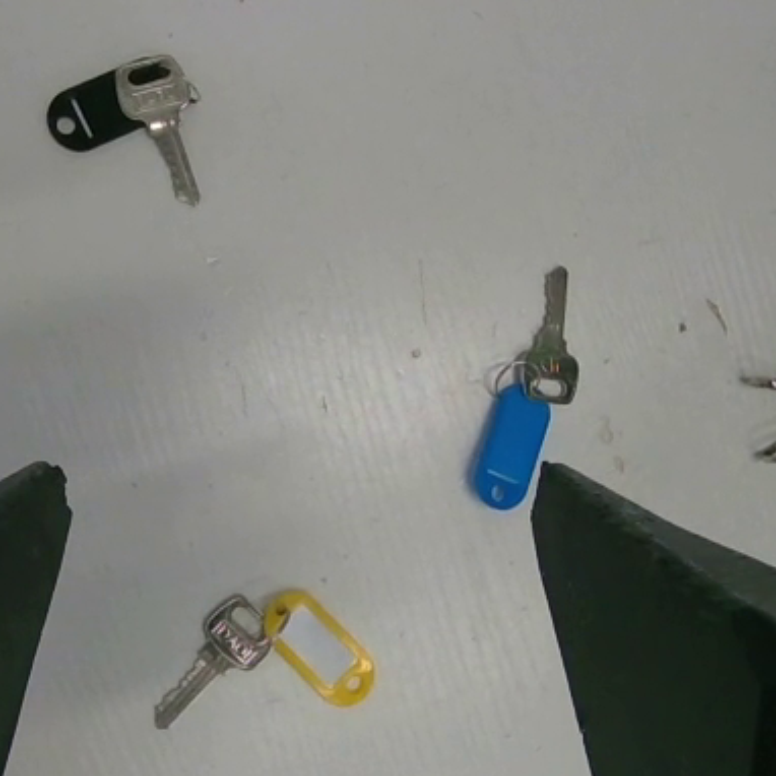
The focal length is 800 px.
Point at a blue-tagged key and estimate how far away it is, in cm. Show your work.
Position in the image: (519, 421)
Opposite edges: (491, 507), (527, 399)
Span in the image = √((527 - 491)² + (507 - 399)²) = 114 px
Physical span ≈ 4.3 cm
Distance = focal length × physical span / span in the image = 800 × 4.3 / 114 = 30.2 cm
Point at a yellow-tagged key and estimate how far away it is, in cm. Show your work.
Position in the image: (311, 640)
Opposite edges: (270, 600), (365, 695)
Span in the image = √((365 - 270)² + (695 - 600)²) = 134 px
Physical span ≈ 5.0 cm
Distance = focal length × physical span / span in the image = 800 × 5.0 / 134 = 29.9 cm
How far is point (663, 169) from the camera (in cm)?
31.5
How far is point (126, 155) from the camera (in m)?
0.282
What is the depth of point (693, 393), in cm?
31.4
